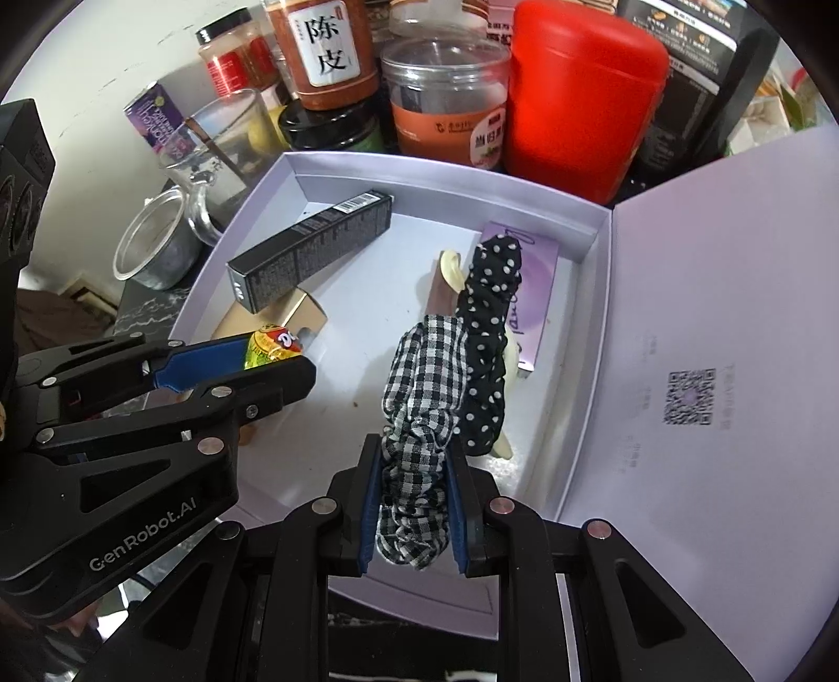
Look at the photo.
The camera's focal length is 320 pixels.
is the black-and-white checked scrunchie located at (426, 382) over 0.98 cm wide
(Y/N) Y
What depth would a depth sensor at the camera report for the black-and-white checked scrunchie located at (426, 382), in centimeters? 11.3
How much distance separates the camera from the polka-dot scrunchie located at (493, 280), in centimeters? 13.2
